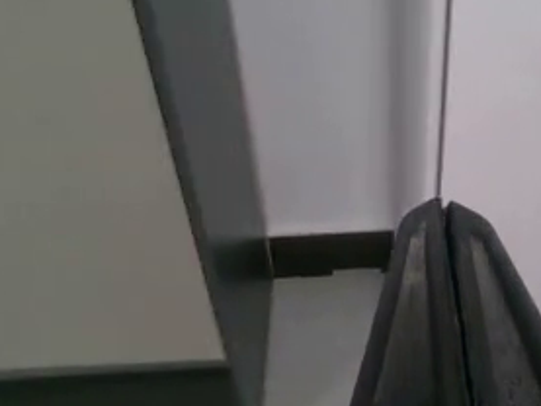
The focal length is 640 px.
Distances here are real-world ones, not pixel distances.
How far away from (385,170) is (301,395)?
28.7 centimetres

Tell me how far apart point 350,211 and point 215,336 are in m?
0.30

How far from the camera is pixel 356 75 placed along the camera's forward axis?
71.2 cm

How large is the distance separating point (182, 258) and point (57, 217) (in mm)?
95

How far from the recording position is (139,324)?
0.58m

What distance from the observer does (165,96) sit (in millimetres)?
443

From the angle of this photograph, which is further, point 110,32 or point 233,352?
point 233,352

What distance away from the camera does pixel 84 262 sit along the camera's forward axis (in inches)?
21.08

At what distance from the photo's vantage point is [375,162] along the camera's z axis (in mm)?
776

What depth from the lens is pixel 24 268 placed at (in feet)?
1.78

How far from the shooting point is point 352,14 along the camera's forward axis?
676mm

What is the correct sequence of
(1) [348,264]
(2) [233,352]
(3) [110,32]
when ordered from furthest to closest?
(1) [348,264] → (2) [233,352] → (3) [110,32]

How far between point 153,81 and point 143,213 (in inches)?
4.33

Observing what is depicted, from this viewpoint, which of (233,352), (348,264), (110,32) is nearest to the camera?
(110,32)

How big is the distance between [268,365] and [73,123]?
1.302 feet

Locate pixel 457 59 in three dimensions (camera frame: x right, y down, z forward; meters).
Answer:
(0.121, -0.093, 0.403)

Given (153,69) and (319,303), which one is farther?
(319,303)

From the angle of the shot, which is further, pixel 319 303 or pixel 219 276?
pixel 319 303

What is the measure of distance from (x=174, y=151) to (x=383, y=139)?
353mm

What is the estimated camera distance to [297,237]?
0.83 meters

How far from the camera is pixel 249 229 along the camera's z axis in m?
0.70

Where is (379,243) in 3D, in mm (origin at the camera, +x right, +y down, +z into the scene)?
(144, 53, 825)

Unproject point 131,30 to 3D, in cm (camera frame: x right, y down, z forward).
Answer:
(-8.1, -10.4, 41.8)
